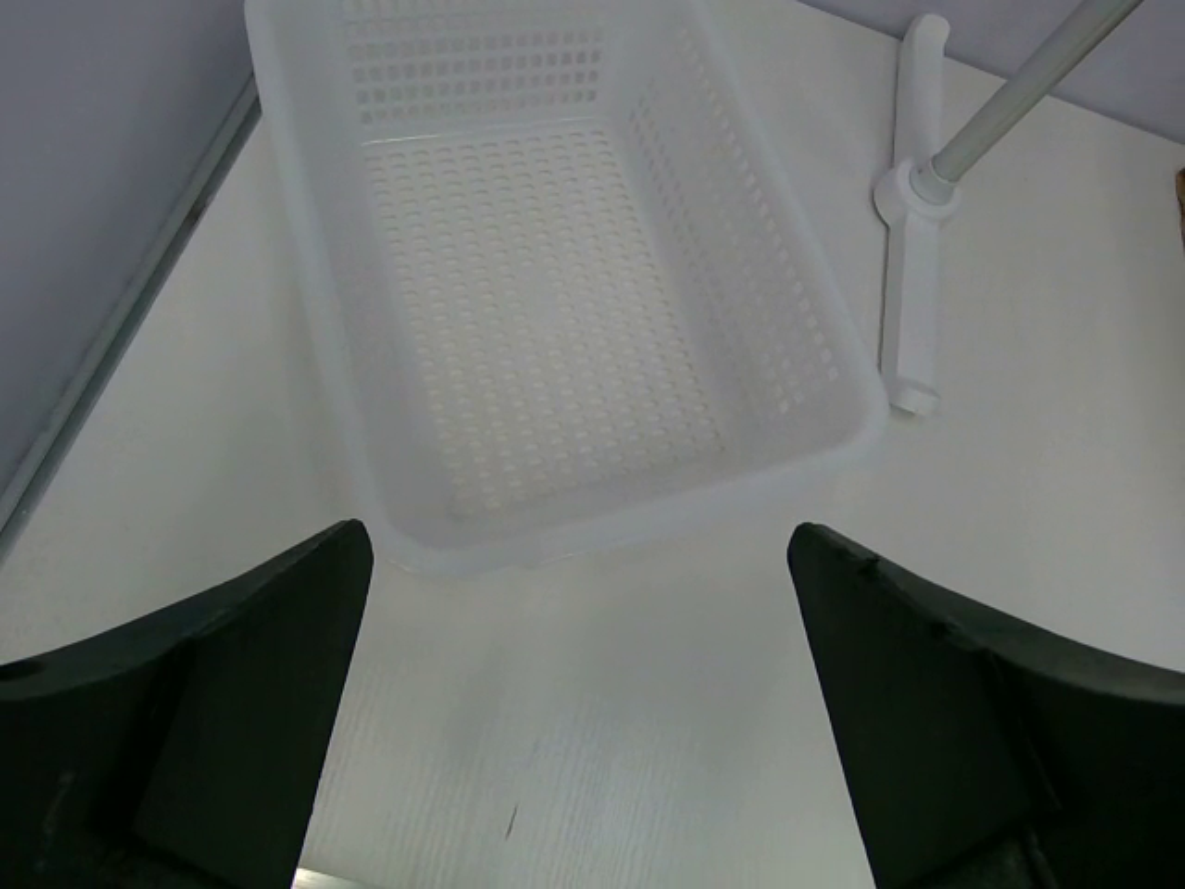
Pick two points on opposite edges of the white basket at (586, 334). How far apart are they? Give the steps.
Actual span ≈ 25.7 cm
Edge pixels: (308, 300), (789, 194)
Span in the image = √((789 − 308)² + (300 − 194)²) = 493 px
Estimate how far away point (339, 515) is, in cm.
39.3
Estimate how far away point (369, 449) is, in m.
0.305
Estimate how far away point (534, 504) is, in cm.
41.3
